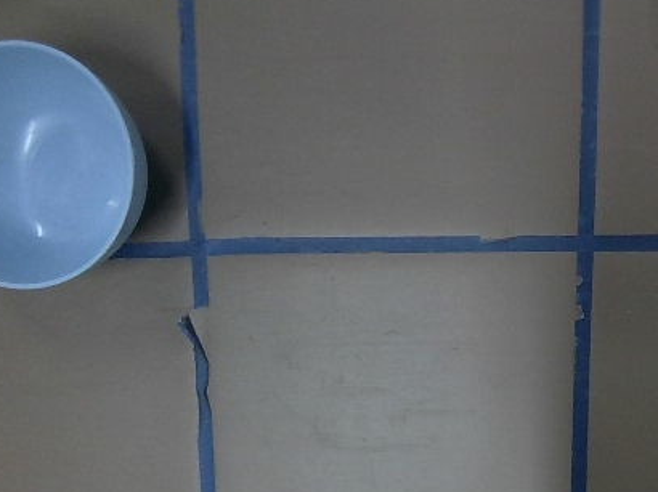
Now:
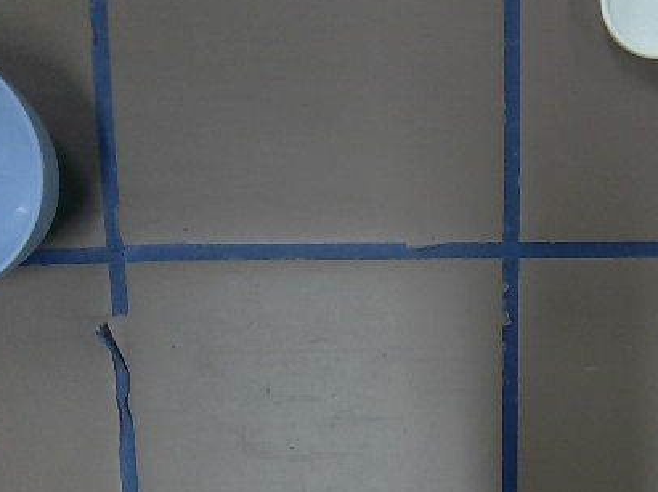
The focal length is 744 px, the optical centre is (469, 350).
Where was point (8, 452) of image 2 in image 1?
[94, 438]
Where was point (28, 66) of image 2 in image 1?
[118, 65]
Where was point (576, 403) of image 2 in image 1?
[650, 399]
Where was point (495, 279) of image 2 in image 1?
[569, 273]
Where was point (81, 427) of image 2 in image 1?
[162, 414]
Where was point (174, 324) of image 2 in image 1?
[252, 316]
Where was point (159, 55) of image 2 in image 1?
[242, 53]
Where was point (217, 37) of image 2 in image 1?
[298, 34]
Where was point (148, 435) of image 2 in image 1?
[226, 423]
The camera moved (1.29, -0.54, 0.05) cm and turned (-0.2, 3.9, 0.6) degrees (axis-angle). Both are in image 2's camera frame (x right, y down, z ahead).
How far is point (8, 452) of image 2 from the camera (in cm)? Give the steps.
Match in image 1: (94, 438)
Lens distortion: small
With the camera's turn undone = (94, 438) rotated by (0.2, -3.9, -0.6) degrees = (29, 443)
Shift in x = 29 - 8 = 21 px
Pixels from centre = 29 - 469 = -440 px
Depth = (focal length × move right - pixels from centre × move ahead) / shift = (744 × 1.29 - (-440) × 0.05) / 21 = (959.76 - (-22)) / 21 = 981.76 / 21 = 46.8 cm
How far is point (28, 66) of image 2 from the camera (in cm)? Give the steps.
Match in image 1: (118, 65)
Lens distortion: small
With the camera's turn undone = (118, 65) rotated by (0.2, -3.9, -0.6) degrees = (50, 56)
Shift in x = 50 - 28 = 22 px
Pixels from centre = 50 - 469 = -419 px
Depth = (focal length × move right - pixels from centre × move ahead) / shift = (744 × 1.29 - (-419) × 0.05) / 22 = (959.76 - (-20.95)) / 22 = 980.71 / 22 = 44.6 cm
